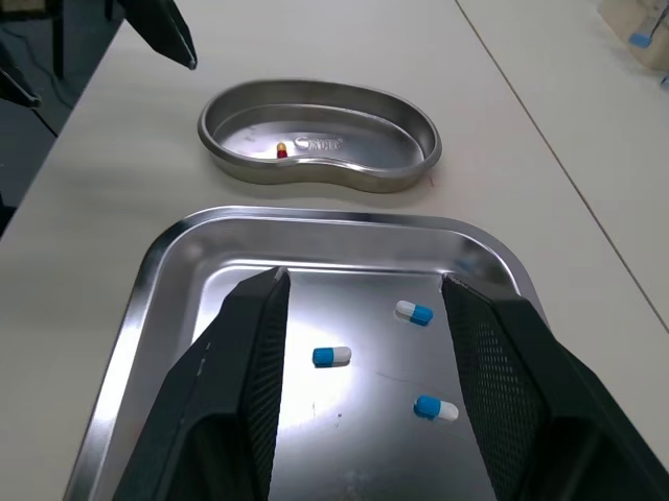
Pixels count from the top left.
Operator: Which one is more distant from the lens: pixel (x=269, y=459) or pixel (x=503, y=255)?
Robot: pixel (x=503, y=255)
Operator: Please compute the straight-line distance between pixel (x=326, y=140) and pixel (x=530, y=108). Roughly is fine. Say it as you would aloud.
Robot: twenty-two centimetres
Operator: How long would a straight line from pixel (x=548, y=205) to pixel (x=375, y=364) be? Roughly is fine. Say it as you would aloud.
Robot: twenty centimetres
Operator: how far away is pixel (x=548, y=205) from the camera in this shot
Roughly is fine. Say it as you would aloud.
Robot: thirty-one centimetres
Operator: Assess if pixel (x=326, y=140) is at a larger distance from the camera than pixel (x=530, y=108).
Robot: no
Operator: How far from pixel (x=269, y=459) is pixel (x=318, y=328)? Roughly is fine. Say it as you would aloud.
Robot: fifteen centimetres
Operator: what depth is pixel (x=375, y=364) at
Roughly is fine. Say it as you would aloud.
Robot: twenty-one centimetres
